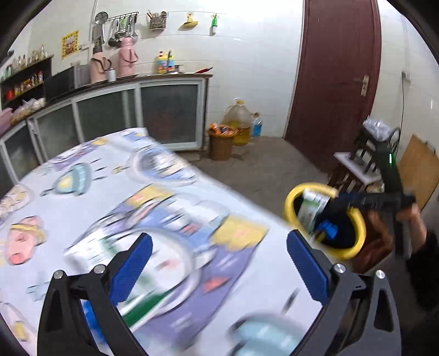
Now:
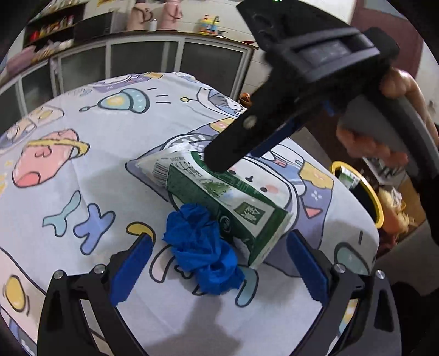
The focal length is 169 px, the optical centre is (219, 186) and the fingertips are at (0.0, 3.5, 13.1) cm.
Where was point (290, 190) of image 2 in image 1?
[189, 264]
